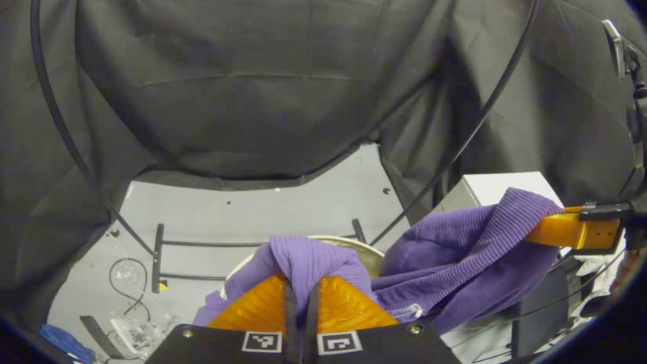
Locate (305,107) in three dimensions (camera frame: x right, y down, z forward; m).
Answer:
(-0.073, -0.367, 1.033)

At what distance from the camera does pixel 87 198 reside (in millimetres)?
632

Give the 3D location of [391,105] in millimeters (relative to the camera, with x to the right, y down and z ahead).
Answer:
(388, -473, 1293)

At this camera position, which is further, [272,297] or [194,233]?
[194,233]

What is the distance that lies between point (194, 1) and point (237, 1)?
6.26 inches

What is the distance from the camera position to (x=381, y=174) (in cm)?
146.5

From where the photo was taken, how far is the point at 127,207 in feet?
2.737

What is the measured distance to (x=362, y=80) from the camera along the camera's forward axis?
40.89 inches

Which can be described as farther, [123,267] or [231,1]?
[123,267]

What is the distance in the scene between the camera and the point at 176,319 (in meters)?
0.673

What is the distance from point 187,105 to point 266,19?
500 mm

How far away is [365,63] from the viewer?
0.973 m

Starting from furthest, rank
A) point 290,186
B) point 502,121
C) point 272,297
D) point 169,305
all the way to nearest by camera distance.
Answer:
point 290,186, point 502,121, point 169,305, point 272,297

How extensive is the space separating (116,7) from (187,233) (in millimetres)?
1050

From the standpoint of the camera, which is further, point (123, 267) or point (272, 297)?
point (123, 267)

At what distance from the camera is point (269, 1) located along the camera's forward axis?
64.9cm

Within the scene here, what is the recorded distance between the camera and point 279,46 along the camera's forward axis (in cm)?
79.7

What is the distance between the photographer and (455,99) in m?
1.122

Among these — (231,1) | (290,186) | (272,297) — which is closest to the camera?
(272,297)

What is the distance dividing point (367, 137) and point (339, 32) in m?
0.784

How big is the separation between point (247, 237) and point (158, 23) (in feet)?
3.301

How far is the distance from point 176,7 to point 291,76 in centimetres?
56.2

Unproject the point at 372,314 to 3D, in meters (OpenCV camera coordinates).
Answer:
(0.024, 0.069, 0.097)
